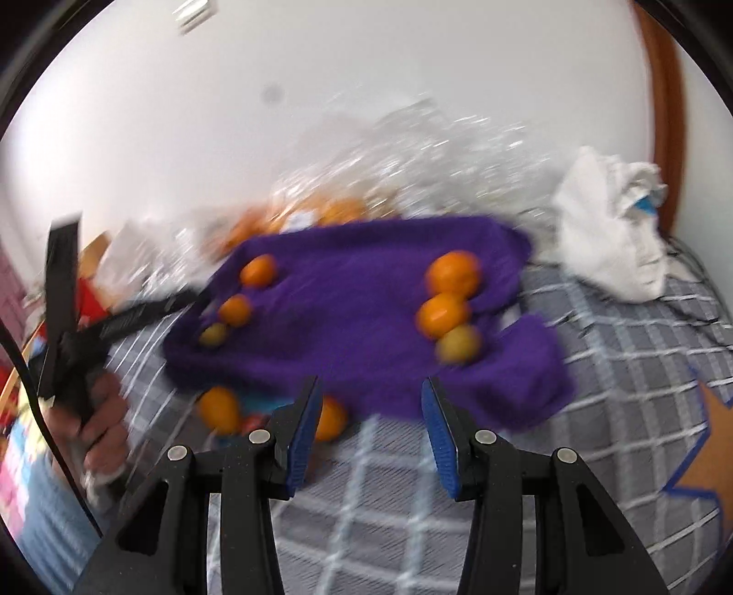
Q: What depth does the camera see the purple towel at? Use inches.
A: The z-distance from the camera to the purple towel is 10.2 inches.
Q: Compute the depth of the small round yellow-green fruit at (459, 346) in camera coordinates. Use inches.
A: The photo places the small round yellow-green fruit at (459, 346) at a depth of 7.1 inches.
Q: Check whether the small round yellow-green fruit at (459, 346) measures more than 2 inches from side to side. (yes/no)
A: No
